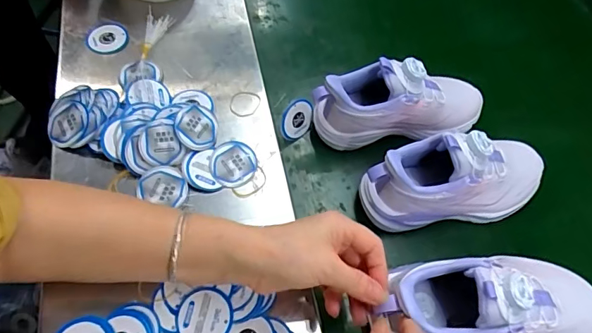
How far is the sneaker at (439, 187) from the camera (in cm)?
47.3
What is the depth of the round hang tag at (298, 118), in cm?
53.1
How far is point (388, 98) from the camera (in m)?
0.486
